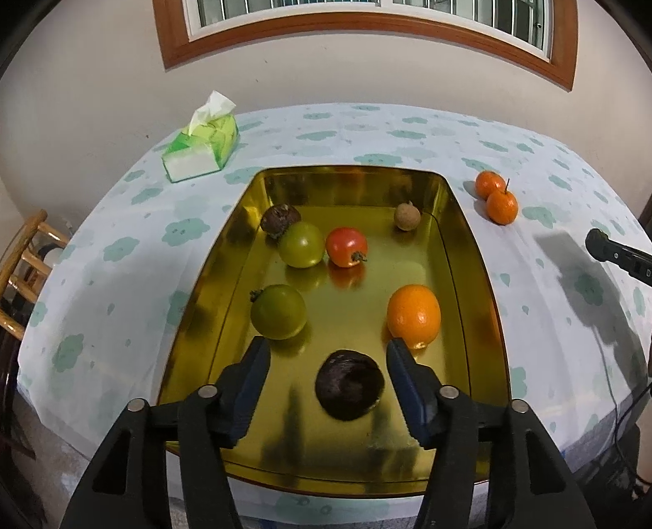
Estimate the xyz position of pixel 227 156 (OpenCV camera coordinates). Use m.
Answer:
(-0.155, -0.170, 0.356)

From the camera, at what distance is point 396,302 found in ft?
0.491

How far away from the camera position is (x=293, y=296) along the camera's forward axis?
0.510ft

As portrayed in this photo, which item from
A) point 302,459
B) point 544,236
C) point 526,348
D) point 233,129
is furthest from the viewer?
point 233,129

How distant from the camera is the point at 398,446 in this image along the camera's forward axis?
117 millimetres

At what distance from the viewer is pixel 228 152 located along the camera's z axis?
354 millimetres

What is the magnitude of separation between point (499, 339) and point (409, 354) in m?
0.058

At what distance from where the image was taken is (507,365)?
96mm

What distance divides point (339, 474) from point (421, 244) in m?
0.192

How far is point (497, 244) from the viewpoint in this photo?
21.5cm

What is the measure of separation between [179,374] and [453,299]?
193mm

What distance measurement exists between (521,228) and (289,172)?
264 mm

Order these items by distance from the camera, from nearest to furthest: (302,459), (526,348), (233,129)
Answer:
1. (302,459)
2. (526,348)
3. (233,129)

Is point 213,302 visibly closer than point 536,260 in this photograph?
Yes

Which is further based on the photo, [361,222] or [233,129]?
[233,129]

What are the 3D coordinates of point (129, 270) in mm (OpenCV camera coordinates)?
(-219, 4, 222)

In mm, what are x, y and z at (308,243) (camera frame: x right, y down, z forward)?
(-13, -16, 190)

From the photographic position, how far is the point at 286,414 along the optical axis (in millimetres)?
134

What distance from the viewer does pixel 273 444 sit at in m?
0.122

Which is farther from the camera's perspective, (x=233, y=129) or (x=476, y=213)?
(x=233, y=129)

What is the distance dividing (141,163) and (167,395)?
0.563m

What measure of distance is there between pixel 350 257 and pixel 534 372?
173 mm

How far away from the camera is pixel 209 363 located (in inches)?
5.89
